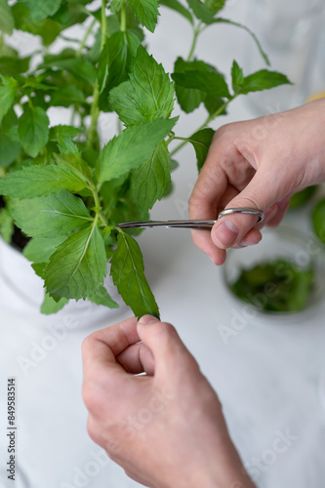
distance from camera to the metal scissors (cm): 53.7
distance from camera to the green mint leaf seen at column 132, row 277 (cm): 47.1
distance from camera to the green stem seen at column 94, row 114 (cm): 54.8
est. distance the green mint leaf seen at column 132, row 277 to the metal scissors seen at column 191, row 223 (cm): 8.5
